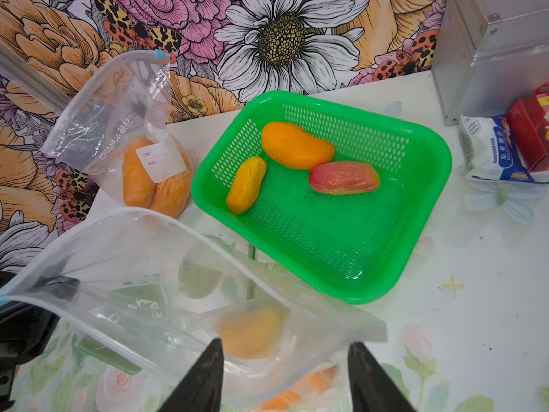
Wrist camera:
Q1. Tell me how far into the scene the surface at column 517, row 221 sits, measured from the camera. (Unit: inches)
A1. 12.6

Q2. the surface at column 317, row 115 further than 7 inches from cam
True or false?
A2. True.

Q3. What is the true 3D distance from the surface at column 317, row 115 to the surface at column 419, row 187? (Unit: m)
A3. 0.205

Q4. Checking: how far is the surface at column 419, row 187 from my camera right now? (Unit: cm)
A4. 34.5

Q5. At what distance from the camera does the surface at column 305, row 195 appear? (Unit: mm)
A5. 449

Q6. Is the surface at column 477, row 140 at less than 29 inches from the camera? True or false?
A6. True.

